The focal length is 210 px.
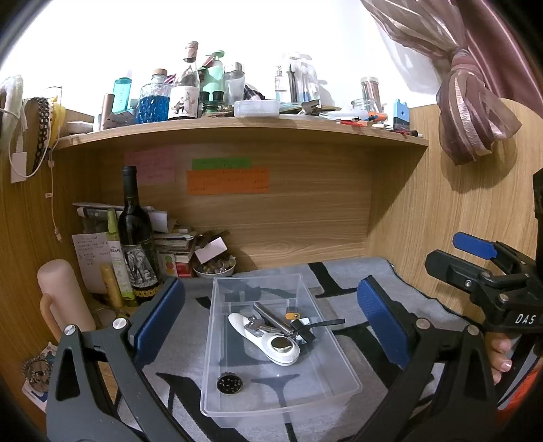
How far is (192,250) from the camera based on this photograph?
0.454m

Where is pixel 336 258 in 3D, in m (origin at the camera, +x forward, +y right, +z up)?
(0.621, 0.201, -0.121)

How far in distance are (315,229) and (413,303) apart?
33.5 cm

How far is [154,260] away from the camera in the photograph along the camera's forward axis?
0.342 metres

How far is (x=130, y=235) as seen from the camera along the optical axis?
0.302m

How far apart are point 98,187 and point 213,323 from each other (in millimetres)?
480

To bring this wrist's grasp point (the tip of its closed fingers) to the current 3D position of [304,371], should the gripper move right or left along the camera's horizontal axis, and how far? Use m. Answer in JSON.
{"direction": "right", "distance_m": 0.048}

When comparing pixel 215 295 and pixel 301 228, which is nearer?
pixel 215 295

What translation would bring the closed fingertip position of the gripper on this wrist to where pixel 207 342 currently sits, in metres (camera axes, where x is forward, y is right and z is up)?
(0.085, -0.078, -0.116)

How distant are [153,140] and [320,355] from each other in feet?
1.548

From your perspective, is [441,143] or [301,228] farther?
[301,228]

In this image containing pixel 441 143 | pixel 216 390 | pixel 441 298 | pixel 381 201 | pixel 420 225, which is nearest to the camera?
pixel 216 390

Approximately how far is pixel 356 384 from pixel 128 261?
39.1 centimetres

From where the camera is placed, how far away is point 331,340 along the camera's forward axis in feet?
0.738

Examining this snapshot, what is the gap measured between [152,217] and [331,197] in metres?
0.458

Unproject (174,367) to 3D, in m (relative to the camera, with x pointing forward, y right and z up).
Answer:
(0.228, -0.145, -0.219)

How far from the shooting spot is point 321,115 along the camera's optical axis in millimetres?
313

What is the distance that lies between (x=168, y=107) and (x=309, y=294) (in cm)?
38.5

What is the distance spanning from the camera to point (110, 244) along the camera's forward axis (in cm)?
31.9

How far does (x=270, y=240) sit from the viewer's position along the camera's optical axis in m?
0.565

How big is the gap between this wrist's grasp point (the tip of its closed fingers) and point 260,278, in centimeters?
25.0

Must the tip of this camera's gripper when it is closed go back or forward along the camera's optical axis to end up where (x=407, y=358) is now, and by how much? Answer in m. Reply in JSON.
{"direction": "back", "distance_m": 0.077}

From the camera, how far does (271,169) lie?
51.8 cm

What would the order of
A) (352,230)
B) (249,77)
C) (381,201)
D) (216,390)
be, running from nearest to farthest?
(216,390) → (249,77) → (381,201) → (352,230)

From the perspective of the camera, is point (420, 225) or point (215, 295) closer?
point (215, 295)

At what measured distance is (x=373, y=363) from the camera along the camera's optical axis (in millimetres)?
238

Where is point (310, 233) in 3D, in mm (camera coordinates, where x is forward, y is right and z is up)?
(583, 109, -38)
